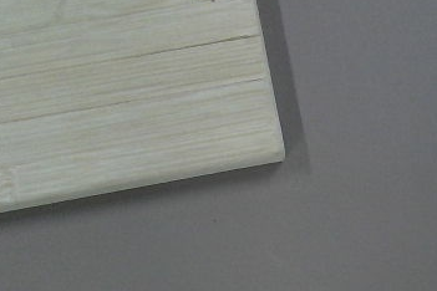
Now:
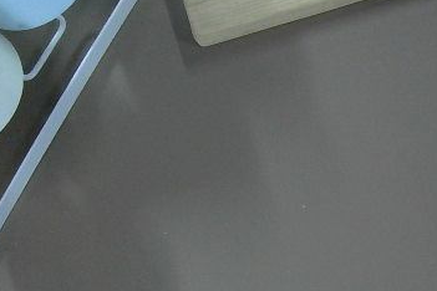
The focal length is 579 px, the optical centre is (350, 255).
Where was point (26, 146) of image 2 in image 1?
out of view
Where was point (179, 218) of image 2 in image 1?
out of view
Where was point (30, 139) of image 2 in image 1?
out of view
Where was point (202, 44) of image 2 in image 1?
out of view
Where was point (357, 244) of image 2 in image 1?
out of view
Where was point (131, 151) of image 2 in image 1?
out of view
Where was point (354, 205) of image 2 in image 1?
out of view
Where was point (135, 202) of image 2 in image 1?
out of view
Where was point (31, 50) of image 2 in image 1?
out of view
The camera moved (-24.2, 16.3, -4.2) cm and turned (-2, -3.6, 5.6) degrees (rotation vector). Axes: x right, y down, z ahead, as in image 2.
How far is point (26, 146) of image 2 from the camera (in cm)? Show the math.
In image 1: out of view, so can't triangulate
Depth ≈ 35.8 cm
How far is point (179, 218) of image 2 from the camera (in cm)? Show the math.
In image 1: out of view, so can't triangulate
Depth ≈ 36.5 cm
